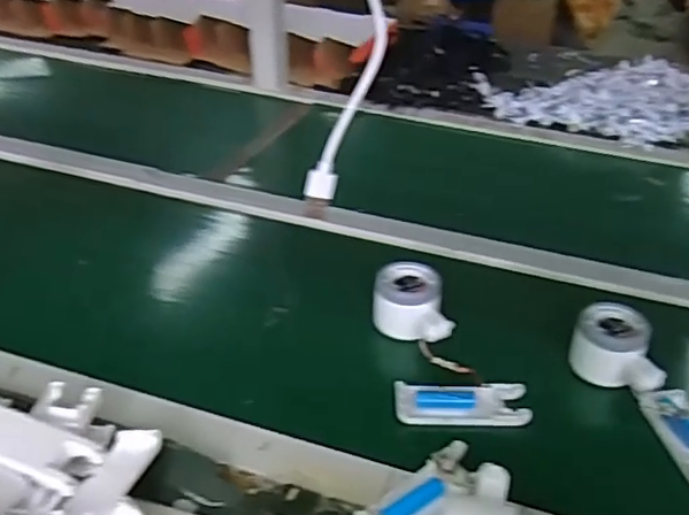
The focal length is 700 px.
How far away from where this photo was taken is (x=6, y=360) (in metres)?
0.602

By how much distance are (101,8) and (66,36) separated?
8.5 centimetres

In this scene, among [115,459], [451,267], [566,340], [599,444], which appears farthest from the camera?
[451,267]

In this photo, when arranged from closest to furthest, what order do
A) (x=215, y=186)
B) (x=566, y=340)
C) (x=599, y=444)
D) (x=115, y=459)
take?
(x=115, y=459) → (x=599, y=444) → (x=566, y=340) → (x=215, y=186)

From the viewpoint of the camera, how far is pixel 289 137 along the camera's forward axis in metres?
1.128

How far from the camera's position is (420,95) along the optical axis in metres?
1.110

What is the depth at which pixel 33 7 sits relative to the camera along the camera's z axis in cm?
136.9

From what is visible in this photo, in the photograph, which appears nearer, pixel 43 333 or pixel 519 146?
pixel 43 333

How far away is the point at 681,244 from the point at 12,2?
1.256m

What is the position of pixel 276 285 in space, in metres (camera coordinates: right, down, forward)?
(-0.085, 0.036, 0.879)

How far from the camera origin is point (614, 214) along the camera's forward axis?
1015 mm

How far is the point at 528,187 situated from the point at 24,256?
73.4cm

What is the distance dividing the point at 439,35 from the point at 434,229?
0.357 meters

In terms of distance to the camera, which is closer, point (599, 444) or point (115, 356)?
point (599, 444)

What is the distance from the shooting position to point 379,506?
46.5 centimetres

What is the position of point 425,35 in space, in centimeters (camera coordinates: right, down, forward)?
(14.7, -40.4, 127.6)

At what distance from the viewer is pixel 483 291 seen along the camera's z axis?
2.259 feet

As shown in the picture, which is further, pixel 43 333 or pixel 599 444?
pixel 43 333

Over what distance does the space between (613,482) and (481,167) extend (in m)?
0.724

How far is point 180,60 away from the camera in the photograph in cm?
124.2

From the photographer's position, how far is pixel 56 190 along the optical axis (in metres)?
0.830

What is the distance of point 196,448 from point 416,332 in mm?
213

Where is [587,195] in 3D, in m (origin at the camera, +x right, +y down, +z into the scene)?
(0.370, -0.094, 1.044)
